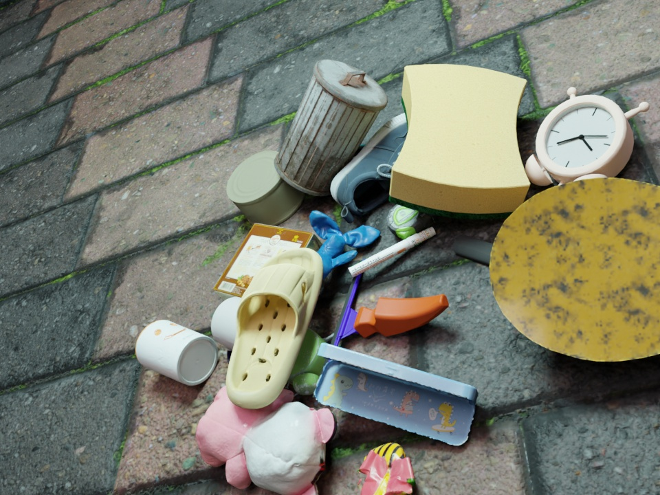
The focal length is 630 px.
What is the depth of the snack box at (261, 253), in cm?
106.4
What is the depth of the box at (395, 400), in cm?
78.9
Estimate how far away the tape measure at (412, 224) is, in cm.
100.4
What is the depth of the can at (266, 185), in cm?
116.6
